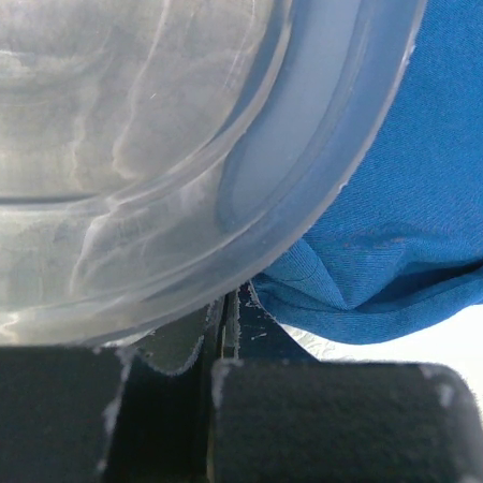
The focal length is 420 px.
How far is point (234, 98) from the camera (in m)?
0.142
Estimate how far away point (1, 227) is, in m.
0.124
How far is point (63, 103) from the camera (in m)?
0.119
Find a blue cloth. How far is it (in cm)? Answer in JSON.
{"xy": [466, 208], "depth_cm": 20.9}
